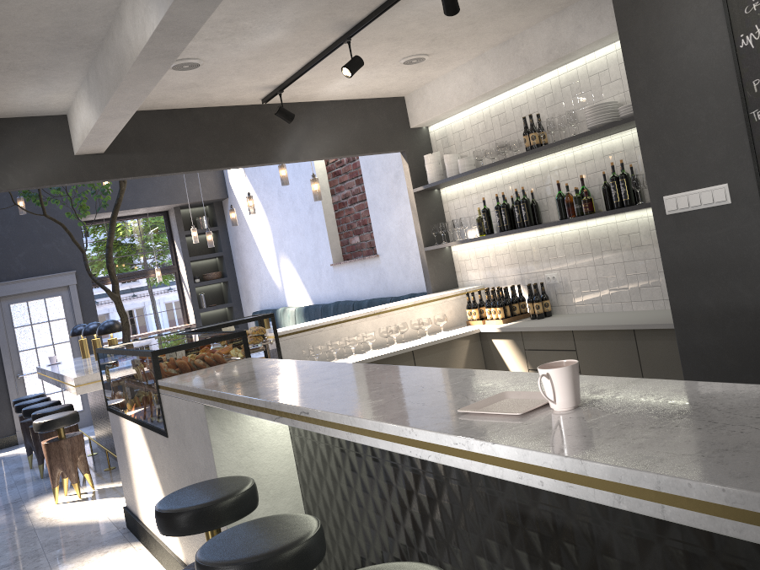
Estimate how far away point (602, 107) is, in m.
5.082
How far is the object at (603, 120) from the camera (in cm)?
510.4
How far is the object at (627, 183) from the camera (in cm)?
499.5
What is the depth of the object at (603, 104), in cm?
510.4
